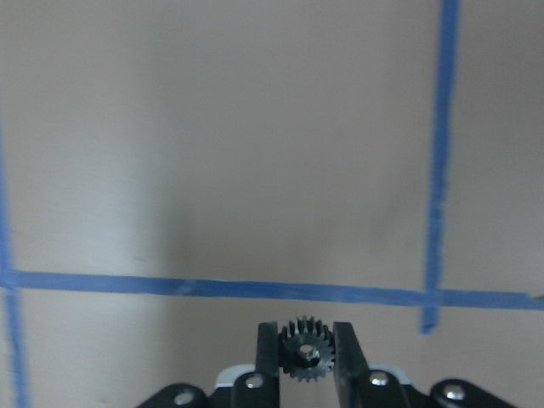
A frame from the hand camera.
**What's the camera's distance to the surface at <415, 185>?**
21.6 centimeters

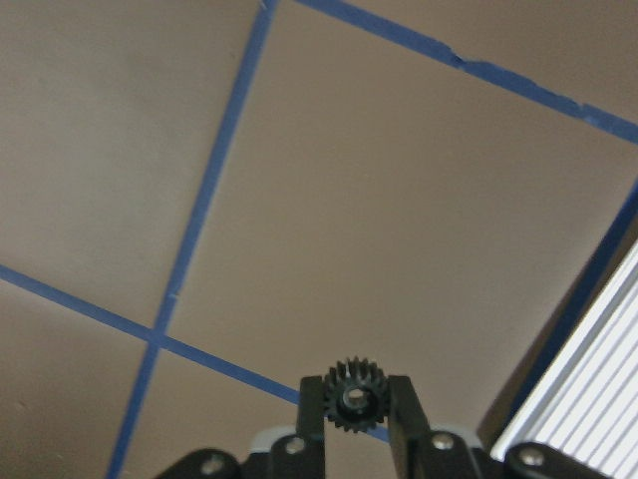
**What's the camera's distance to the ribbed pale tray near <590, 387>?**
29.7 centimeters

